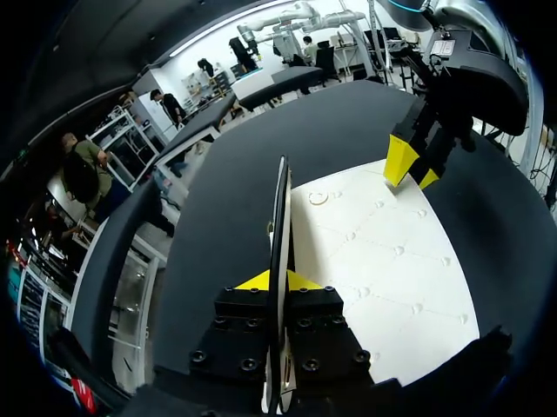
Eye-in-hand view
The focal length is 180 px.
### Which of the surface at (185, 265) and the surface at (177, 135) is at the front, depth-wise?
surface at (185, 265)

### How far is the surface at (242, 161) from where the picture was taken in meters? No need to be exact. Leave out the unit.
0.5

### Can you measure the surface at (375, 62) to the surface at (184, 138) in meters? No need to be exact. Leave out the unit.
2.4

### What's the spatial distance between the surface at (306, 346) and the surface at (185, 265) in meters? No need to be exact. Leave out the unit.
0.3

### What's the z-distance of the surface at (148, 89) from the camera in meters? No need to be exact. Leave out the unit.
3.4

### Tell me the distance from the viewpoint to the surface at (184, 138). Answer in meters. No need to be exact. Leave out the unit.
1.3

